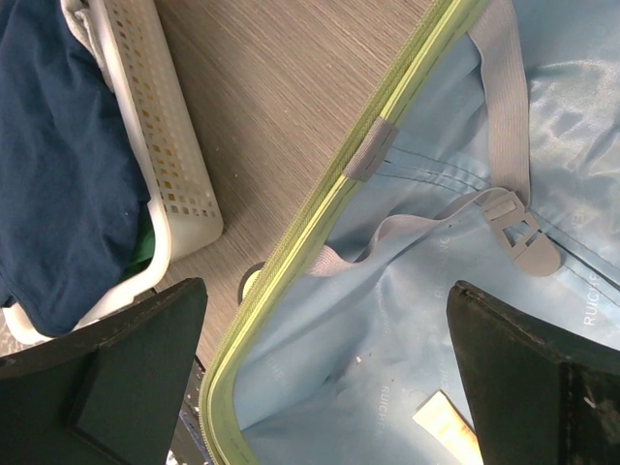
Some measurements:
Q1. How much distance separates the camera from the point at 477,140? Report lengths in centimeters.
A1. 25.5 centimetres

Q2. Find the depth of the point at 53,263. Report lengths in centimeters.
A2. 34.5 centimetres

Q3. Find the real distance, not the image one, between the point at 167,76 and the point at 53,263. Report lengths in centimeters.
A3. 19.3 centimetres

Q4. Camera distance of the point at 148,240? Report lengths in centimeters.
A4. 33.0 centimetres

Q5. is the point at 167,76 more distant from the lens than the point at 316,223
A5. yes

